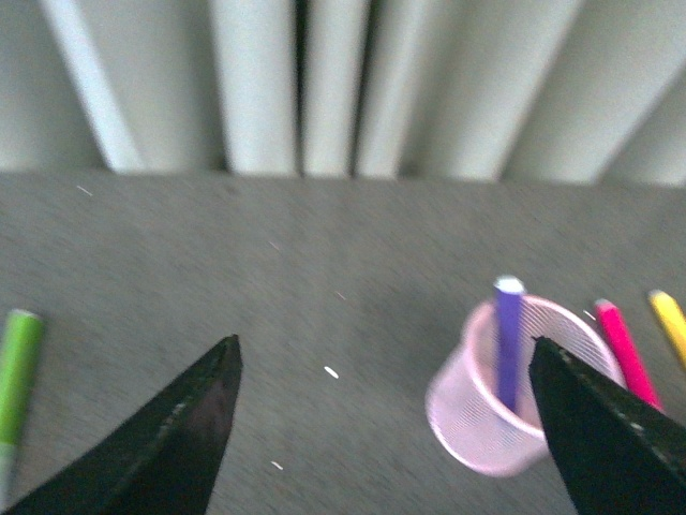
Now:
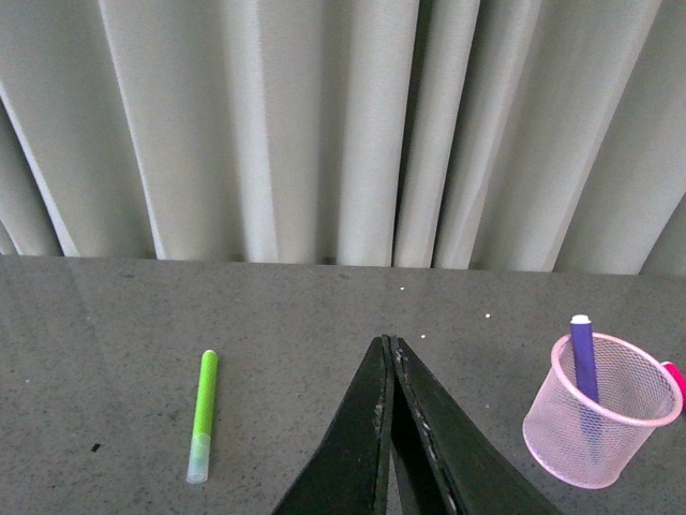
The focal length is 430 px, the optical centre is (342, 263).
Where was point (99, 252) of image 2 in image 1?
out of view
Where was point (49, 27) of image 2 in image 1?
out of view
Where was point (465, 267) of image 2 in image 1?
[392, 172]
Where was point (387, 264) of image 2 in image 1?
[291, 172]
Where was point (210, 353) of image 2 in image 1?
[26, 317]
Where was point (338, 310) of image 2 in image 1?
[218, 240]
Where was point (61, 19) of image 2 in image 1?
out of view
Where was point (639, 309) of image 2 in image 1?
[588, 229]
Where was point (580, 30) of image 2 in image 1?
out of view
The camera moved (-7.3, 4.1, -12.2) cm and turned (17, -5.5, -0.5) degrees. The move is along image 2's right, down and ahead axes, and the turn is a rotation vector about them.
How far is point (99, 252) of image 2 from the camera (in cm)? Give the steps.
Match in image 1: out of view, so can't triangulate
Depth ≈ 59.5 cm
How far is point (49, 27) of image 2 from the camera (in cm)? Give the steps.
Match in image 1: out of view, so can't triangulate
Depth ≈ 43.7 cm
